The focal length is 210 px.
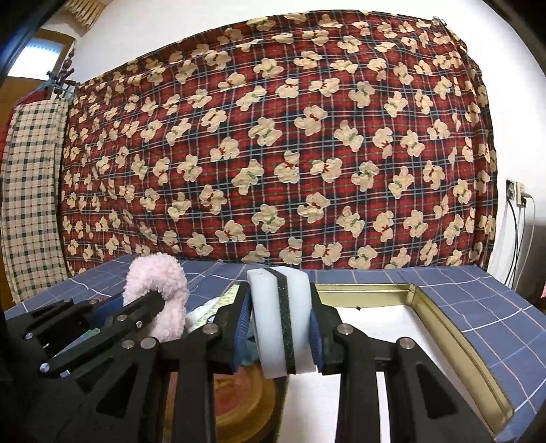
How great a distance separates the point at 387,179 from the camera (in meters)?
0.451

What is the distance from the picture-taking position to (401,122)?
0.406 m

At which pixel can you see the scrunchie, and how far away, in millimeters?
(156,270), 128 millimeters

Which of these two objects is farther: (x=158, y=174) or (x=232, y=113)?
(x=158, y=174)

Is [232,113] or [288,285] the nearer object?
[288,285]

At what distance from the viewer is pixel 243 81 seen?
441 millimetres

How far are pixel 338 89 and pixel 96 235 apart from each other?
3.137 feet

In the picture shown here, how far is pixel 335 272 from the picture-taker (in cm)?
47.9

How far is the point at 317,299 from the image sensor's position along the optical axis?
0.324ft

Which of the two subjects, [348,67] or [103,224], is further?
[103,224]

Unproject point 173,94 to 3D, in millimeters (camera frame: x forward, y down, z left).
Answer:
(466, -418, 303)

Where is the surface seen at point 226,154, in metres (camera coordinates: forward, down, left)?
(0.463, -0.191, 0.116)

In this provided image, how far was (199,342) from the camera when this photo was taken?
68 mm

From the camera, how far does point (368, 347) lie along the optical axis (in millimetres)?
64

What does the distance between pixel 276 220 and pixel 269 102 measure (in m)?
0.293

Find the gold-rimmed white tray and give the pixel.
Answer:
[454, 327]

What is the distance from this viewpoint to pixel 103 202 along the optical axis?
592mm

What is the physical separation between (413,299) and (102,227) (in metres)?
0.968

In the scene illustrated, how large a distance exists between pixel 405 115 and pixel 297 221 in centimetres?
41.2
